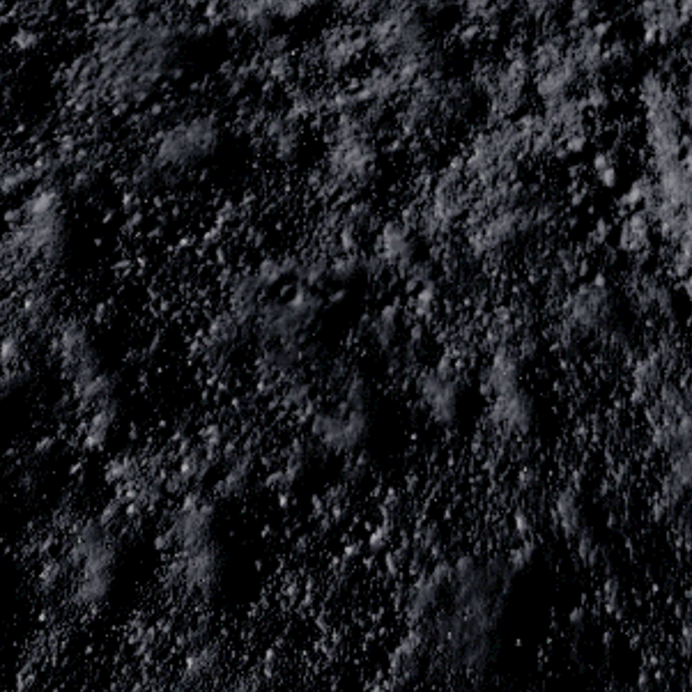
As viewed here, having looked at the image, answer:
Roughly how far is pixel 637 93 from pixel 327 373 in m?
8.49

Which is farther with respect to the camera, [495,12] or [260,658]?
[495,12]

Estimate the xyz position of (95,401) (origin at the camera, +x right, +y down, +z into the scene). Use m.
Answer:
(-2.59, 0.58, 7.81)

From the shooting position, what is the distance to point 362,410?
8.48 meters

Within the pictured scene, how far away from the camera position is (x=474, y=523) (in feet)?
26.8

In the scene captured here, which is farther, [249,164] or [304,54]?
[304,54]

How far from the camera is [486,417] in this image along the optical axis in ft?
29.0

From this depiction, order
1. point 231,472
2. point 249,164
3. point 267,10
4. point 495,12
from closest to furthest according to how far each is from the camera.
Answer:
point 231,472 → point 249,164 → point 267,10 → point 495,12

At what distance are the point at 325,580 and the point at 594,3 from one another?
39.5ft

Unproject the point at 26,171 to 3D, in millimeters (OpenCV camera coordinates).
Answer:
(-3712, -2035, 8836)

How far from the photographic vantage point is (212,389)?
817 cm

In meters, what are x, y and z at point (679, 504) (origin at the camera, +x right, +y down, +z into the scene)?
(4.17, 1.98, 8.93)

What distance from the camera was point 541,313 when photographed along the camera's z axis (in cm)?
983

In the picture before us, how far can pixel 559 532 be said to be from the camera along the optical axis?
835 cm

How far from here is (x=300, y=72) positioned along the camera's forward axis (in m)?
10.7

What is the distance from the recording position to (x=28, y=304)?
26.7ft

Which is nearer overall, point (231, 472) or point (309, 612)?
point (309, 612)

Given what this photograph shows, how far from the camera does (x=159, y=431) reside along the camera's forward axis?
25.6 ft

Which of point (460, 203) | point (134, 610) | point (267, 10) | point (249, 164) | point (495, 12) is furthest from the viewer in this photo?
point (495, 12)

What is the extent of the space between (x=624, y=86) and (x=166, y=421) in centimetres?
1010

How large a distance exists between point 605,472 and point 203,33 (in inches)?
317

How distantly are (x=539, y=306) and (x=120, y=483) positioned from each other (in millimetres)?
5771

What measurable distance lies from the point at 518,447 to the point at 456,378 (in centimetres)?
112
